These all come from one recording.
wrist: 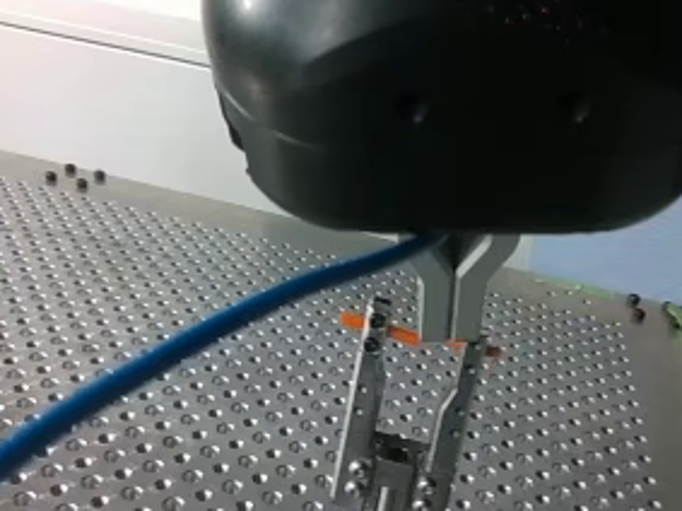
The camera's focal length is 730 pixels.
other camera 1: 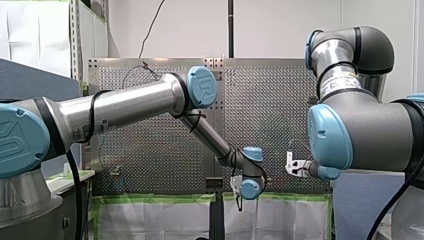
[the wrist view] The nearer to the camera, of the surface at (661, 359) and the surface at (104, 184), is the surface at (661, 359).
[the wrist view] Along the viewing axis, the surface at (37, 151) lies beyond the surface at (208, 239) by 62.2 centimetres.
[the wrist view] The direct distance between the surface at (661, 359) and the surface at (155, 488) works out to 37.3 centimetres.
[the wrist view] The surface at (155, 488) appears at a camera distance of 34.9 centimetres.
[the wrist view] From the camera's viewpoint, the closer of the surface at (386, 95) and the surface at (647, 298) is the surface at (386, 95).
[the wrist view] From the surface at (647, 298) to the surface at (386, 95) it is 61.8 centimetres.
